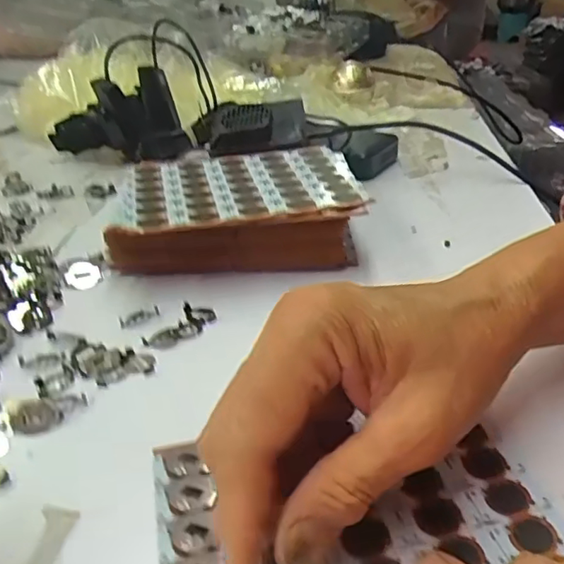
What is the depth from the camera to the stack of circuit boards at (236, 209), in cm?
39.1
